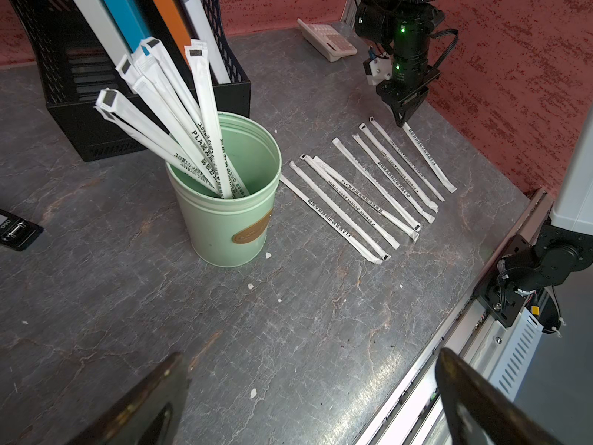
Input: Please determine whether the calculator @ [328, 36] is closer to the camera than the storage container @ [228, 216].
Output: no
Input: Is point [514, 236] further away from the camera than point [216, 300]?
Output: yes
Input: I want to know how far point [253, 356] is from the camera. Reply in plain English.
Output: Point [253, 356] sits about 311mm away.
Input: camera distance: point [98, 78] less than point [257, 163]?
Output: no
